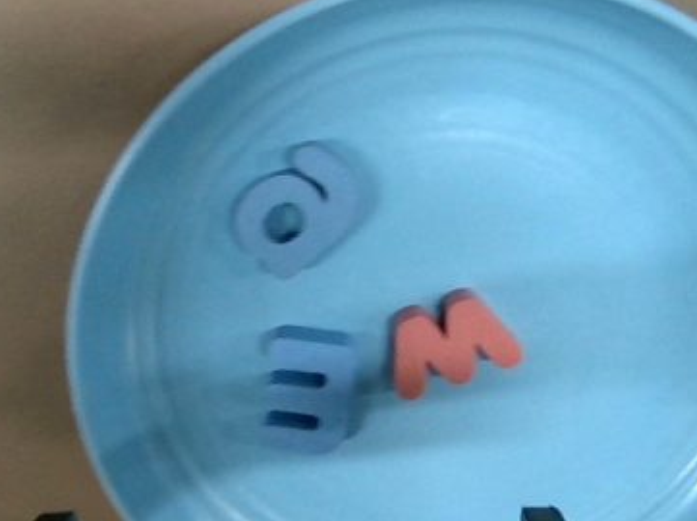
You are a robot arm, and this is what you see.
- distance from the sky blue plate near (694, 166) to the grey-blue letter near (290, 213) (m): 0.102
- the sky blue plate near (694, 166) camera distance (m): 0.184
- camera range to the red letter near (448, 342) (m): 0.200
